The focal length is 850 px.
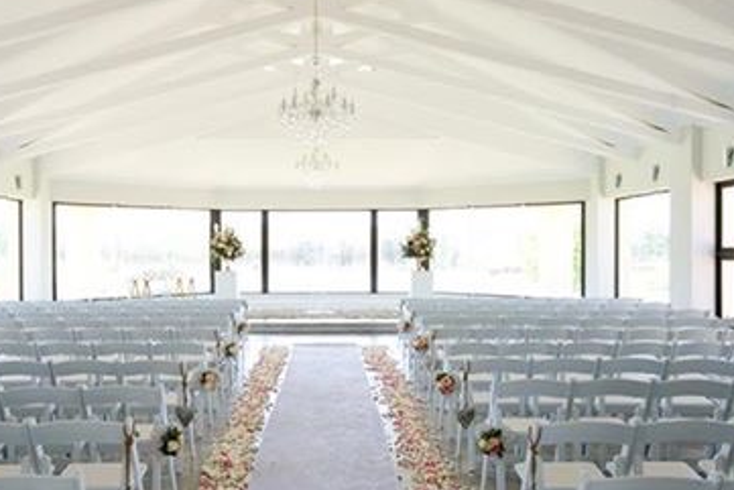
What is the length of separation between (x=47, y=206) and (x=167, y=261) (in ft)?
10.4

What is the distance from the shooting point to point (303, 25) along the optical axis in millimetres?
11181

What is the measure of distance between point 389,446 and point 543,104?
766 cm

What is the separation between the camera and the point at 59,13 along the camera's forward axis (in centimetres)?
839

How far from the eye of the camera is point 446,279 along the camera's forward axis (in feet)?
64.2

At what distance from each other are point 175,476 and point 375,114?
11.5 metres

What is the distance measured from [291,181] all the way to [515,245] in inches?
201

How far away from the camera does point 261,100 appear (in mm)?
15582

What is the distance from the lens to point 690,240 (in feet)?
41.9

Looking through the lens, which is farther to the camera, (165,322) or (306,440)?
(165,322)

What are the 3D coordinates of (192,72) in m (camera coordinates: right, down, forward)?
(-2.64, -2.60, 12.61)

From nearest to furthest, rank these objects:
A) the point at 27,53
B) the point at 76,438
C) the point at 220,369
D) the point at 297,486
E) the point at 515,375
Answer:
the point at 76,438 → the point at 297,486 → the point at 515,375 → the point at 220,369 → the point at 27,53

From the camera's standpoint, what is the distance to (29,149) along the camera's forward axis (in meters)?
14.3

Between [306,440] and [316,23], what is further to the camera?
[316,23]

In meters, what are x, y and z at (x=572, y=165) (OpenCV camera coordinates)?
(4.03, -1.57, 17.07)

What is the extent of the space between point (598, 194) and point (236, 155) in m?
7.32

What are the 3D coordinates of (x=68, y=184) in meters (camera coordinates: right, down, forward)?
(-6.08, -1.24, 16.89)

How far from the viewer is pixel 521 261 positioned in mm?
18855

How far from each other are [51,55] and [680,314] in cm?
836

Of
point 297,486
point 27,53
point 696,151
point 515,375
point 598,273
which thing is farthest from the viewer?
point 598,273

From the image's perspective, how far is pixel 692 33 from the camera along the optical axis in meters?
9.04

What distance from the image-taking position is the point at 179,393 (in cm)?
585

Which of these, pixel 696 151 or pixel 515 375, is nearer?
pixel 515 375
